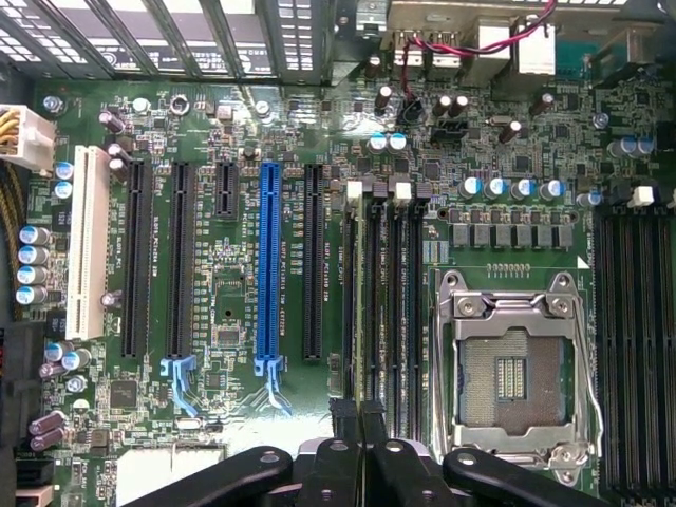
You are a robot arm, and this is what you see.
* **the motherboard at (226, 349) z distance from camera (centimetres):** 19.7
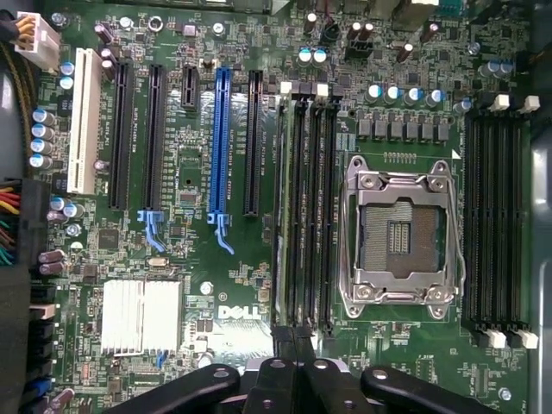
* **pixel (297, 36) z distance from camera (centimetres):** 22.3
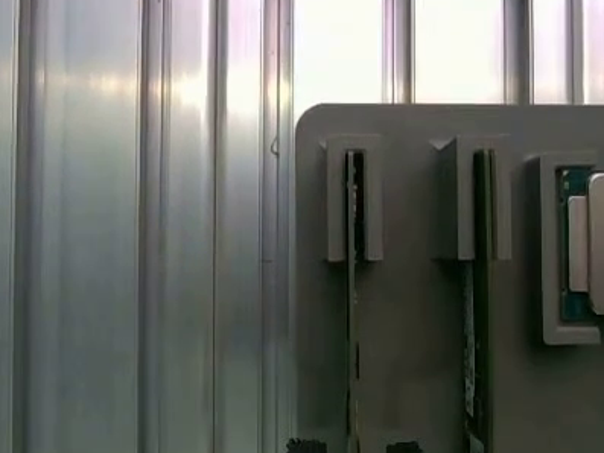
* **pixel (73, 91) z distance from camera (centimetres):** 19.8
